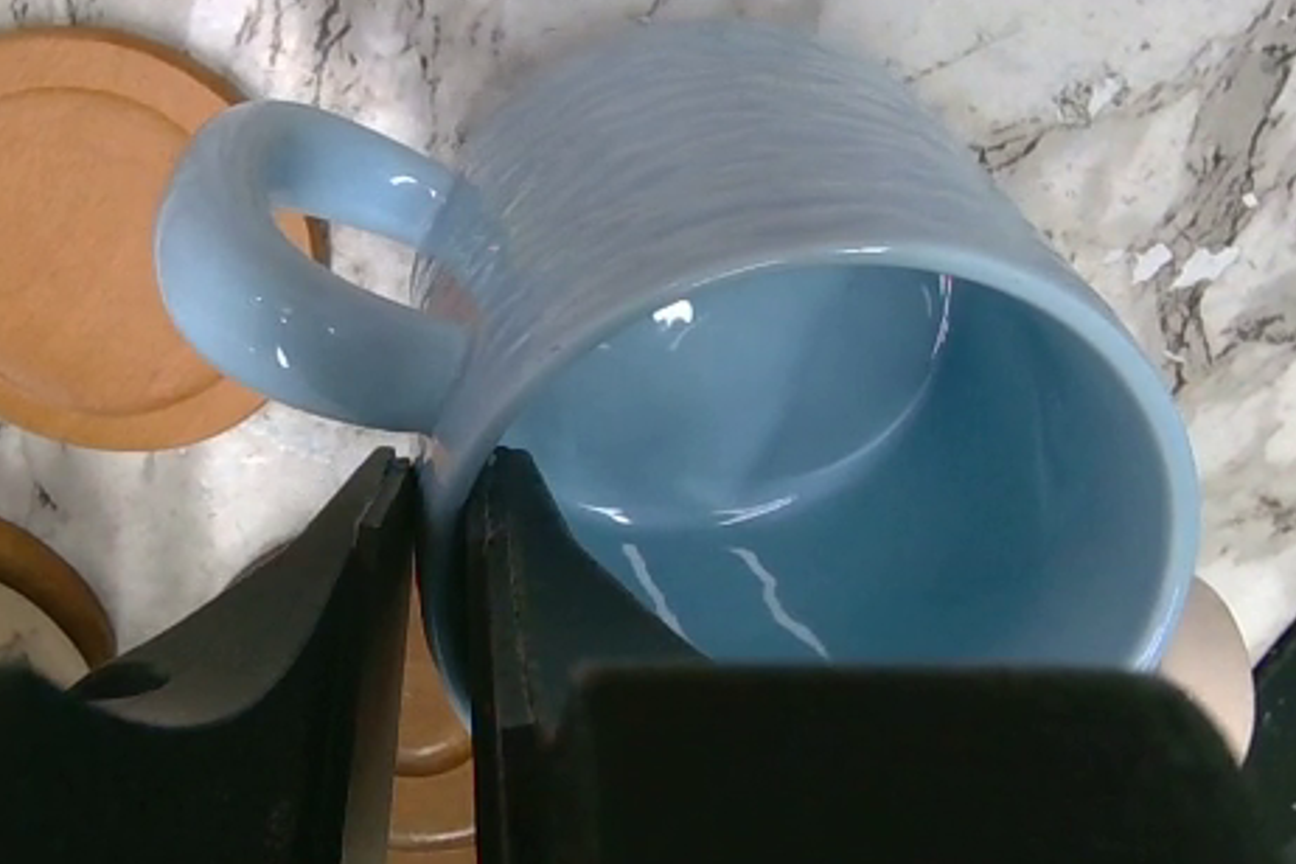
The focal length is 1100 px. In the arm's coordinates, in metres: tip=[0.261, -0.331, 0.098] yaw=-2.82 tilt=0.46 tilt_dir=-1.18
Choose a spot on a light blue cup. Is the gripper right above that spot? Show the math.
Light blue cup: pixel (809, 388)
Where the gripper would land: (445, 471)
Offset right in the image ~ 0.058 m
Offset up in the image ~ -0.004 m
Image right, in the arm's axes = (cos(yaw), sin(yaw)) = (cos(-2.82), sin(-2.82)) = (-0.949, -0.316)
Image up, in the arm's axes = (-sin(yaw), cos(yaw)) = (0.316, -0.949)
Move = offset right * image right + offset up * image up = 0.058 * (-0.949, -0.316) + (-0.004) * (0.316, -0.949) = (-0.056, -0.015) m
New position = tip + move = (0.261, -0.331) + (-0.056, -0.015) = (0.205, -0.346) m
Length of the move = sqrt((-0.056)**2 + (-0.015)**2) = 0.058 m
Lined up (within 0.02 m)? 0.058 >= 0.02, so no
